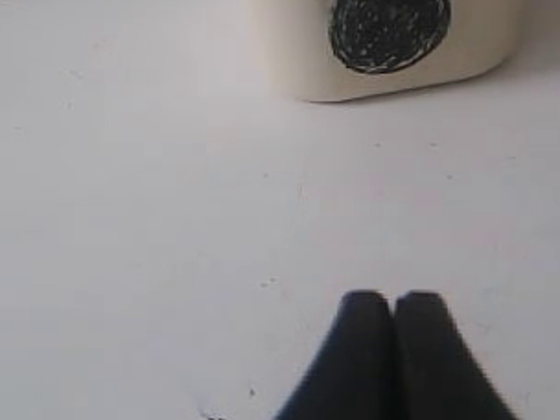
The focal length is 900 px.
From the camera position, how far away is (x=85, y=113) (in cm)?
56.0

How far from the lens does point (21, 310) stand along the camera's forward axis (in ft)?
1.383

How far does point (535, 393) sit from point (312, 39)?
23.5 centimetres

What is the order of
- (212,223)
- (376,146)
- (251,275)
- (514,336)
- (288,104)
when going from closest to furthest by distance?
(514,336), (251,275), (212,223), (376,146), (288,104)

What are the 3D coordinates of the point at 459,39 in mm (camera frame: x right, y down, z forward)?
(100, -95, 494)

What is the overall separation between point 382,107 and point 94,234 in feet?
0.562

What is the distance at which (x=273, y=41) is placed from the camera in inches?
19.77

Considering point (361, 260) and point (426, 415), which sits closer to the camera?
point (426, 415)

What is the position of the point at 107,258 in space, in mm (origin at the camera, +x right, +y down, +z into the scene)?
(-80, 22, 441)

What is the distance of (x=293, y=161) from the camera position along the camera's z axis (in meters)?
0.484

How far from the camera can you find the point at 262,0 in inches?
19.09

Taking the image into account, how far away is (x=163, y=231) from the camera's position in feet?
1.481

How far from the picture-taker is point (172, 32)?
63.1cm

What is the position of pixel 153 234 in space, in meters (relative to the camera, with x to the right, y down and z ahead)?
(-0.060, 0.011, 0.451)

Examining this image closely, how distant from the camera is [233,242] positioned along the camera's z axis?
436 mm

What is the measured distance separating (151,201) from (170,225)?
25mm

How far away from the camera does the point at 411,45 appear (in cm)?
49.2

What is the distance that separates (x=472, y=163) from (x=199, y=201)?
0.140 meters

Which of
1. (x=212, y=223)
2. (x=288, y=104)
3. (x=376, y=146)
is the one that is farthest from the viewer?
(x=288, y=104)

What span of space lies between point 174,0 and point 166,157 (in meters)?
0.210

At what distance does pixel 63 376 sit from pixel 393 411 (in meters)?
0.309

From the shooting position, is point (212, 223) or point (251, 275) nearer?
point (251, 275)

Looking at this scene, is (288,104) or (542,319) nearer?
(542,319)
